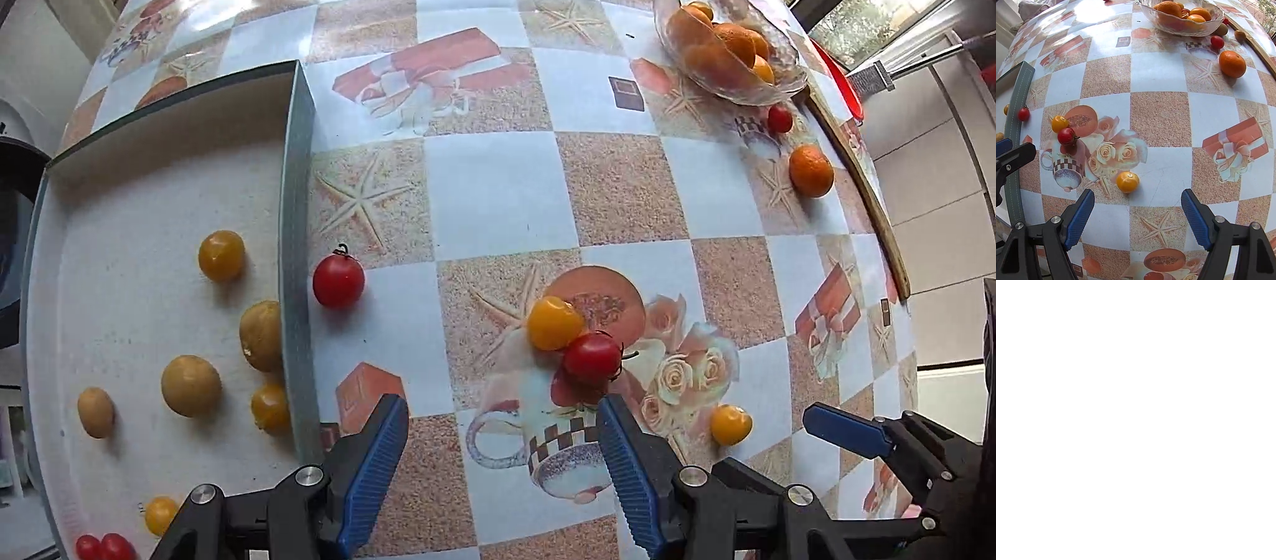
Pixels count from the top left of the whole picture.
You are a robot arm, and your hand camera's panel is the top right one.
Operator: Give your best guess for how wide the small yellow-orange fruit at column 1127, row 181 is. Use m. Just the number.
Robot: 0.022
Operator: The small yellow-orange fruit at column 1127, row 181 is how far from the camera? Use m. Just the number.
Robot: 0.128
